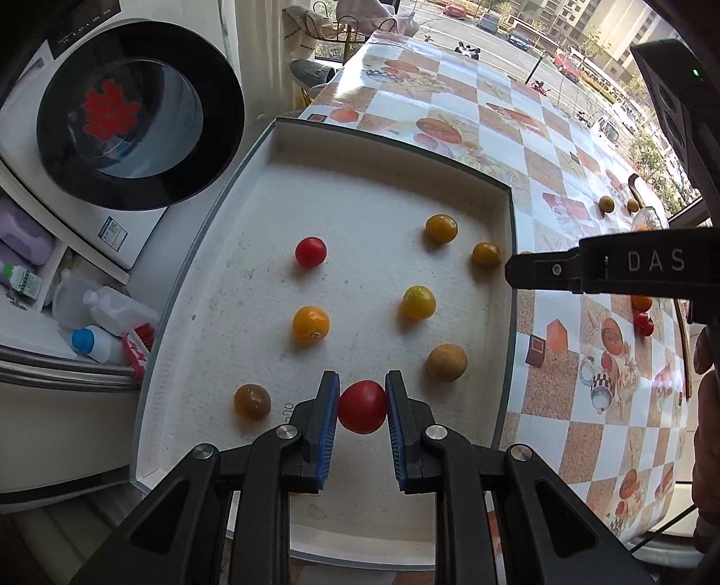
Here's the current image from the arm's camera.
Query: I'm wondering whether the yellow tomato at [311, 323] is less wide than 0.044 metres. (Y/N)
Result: Y
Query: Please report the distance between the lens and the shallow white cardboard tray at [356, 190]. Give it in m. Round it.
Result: 0.21 metres or so.
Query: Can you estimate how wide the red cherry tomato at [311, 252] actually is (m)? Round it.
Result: Looks like 0.02 metres.
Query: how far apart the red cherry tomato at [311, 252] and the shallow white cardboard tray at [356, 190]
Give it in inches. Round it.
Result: About 3 inches, straight-line.
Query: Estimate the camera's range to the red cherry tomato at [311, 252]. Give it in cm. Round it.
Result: Its depth is about 17 centimetres.
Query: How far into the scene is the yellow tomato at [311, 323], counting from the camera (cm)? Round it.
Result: Its depth is about 15 centimetres.
